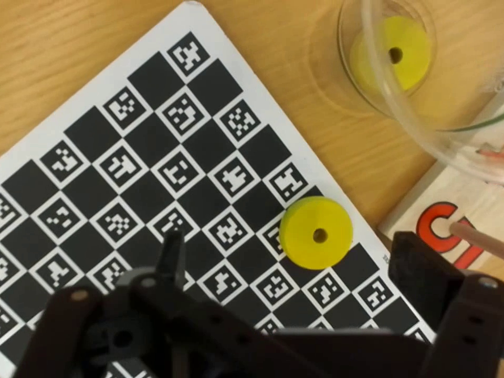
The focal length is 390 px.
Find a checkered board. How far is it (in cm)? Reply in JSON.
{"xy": [171, 150], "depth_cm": 19.0}
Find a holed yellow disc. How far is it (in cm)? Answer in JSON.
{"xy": [316, 224], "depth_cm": 19.1}
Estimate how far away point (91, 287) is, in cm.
11.2
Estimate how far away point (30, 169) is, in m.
0.19
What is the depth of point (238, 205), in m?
0.20
